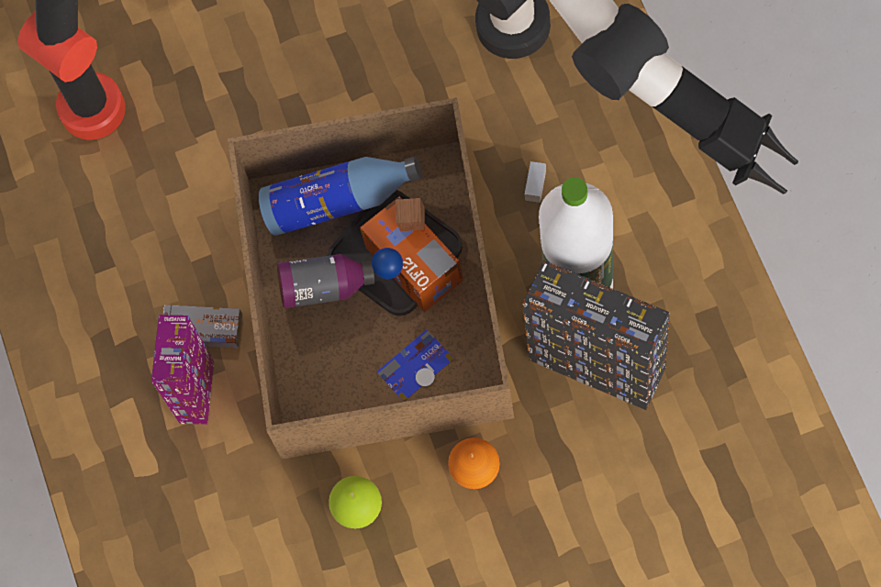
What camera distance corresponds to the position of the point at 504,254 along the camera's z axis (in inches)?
106.37

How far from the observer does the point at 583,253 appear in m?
2.459

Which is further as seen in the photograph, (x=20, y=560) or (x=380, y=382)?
(x=20, y=560)

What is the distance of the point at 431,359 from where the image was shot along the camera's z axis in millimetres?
2654

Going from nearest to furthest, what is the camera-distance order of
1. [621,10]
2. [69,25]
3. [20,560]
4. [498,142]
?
[621,10] → [69,25] → [498,142] → [20,560]

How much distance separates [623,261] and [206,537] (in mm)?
642

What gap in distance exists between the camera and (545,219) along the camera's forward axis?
2448mm

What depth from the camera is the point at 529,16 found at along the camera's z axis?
9.041 feet

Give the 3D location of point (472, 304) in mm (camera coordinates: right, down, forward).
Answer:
(41, 15, 2677)

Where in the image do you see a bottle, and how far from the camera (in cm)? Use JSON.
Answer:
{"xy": [578, 230], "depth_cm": 242.7}

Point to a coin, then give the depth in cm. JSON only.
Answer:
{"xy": [425, 377], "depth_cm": 264.4}

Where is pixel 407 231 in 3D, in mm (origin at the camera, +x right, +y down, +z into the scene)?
(-43, -79, 2641)

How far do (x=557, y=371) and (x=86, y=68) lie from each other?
71.9cm

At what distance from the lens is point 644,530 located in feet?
8.387

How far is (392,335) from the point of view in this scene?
2.671 m

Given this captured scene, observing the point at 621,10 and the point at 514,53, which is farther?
the point at 514,53

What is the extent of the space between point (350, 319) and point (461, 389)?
175 millimetres

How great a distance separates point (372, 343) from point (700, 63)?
1211mm

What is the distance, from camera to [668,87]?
2405mm
